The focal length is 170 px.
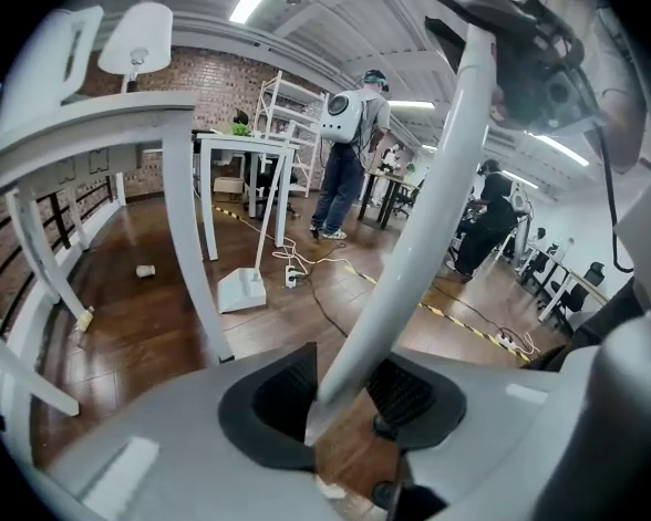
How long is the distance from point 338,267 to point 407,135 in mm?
5797

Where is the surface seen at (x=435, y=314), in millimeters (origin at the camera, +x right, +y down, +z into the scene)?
(747, 371, 969)

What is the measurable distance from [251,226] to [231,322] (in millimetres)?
1129

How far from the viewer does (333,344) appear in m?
0.69

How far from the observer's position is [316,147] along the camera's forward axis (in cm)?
272.7

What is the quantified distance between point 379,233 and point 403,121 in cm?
479.4

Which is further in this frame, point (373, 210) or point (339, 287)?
point (373, 210)

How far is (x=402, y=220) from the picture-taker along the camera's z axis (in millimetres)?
3466

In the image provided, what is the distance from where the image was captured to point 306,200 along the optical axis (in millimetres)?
2915

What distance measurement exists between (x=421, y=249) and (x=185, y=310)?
3.156 feet

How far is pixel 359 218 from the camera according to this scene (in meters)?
2.63

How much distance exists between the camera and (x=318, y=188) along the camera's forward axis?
3922 mm

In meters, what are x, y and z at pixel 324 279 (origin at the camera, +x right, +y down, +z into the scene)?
(-0.004, 0.124, 1.090)

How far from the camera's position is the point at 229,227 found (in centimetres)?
147.1

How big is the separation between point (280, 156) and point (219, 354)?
0.77m

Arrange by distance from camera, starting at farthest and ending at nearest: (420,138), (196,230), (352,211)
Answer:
1. (420,138)
2. (352,211)
3. (196,230)

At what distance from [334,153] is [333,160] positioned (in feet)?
0.24

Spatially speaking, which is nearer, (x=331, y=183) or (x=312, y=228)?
(x=331, y=183)

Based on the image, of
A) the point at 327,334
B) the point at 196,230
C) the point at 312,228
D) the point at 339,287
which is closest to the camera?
the point at 196,230

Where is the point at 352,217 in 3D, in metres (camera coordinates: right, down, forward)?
(0.427, -0.692, 2.592)

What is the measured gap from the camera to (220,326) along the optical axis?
0.45 metres

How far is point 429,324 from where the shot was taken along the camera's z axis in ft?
2.89

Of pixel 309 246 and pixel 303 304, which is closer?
pixel 303 304
